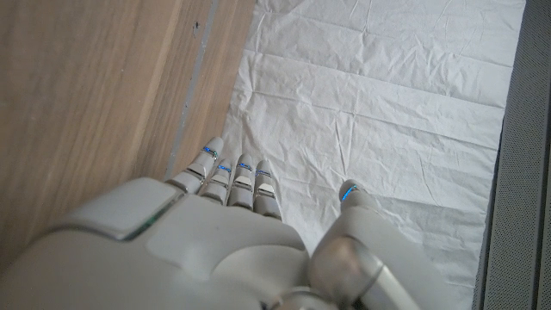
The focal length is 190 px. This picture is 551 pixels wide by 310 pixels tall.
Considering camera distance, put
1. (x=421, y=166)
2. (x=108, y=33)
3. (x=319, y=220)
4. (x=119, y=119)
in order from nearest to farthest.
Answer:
(x=108, y=33), (x=119, y=119), (x=319, y=220), (x=421, y=166)

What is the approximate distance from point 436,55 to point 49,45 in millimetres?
815

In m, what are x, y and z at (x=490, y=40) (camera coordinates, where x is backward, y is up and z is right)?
(-0.595, 0.344, 0.680)

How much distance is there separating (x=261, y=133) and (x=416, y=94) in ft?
1.570

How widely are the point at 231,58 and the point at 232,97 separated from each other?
0.111 metres

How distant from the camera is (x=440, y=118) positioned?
574 mm

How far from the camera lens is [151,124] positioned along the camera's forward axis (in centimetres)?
18.6

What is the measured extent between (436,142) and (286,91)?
1.540ft

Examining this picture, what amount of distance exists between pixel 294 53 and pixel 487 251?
149.7 cm

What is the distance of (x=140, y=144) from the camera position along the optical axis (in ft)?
0.575

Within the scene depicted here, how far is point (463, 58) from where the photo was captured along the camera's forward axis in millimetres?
586

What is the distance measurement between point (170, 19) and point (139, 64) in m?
0.056

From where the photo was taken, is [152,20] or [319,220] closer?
[152,20]

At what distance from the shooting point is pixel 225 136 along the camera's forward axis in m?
0.505

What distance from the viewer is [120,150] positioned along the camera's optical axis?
15.2 centimetres

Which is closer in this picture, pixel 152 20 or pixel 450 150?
pixel 152 20

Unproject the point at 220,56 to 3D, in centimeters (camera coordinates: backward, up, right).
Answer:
(-35.0, 17.5, -9.4)

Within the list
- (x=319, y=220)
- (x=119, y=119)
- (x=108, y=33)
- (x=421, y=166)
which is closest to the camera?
(x=108, y=33)

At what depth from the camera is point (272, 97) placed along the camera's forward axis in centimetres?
52.7

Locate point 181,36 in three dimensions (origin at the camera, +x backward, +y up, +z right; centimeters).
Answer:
(-20.0, 11.9, -9.5)

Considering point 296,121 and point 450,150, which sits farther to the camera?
point 450,150

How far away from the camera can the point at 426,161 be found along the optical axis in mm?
564

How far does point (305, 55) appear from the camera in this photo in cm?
54.6
